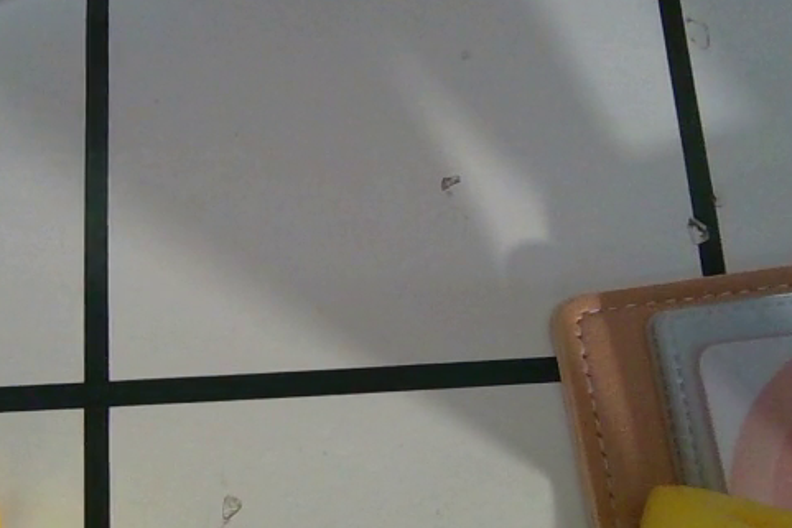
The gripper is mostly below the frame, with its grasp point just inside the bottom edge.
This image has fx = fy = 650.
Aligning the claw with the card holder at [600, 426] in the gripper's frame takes 4 cm to the right and 1 cm up.
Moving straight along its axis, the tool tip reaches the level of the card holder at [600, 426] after 1 cm.
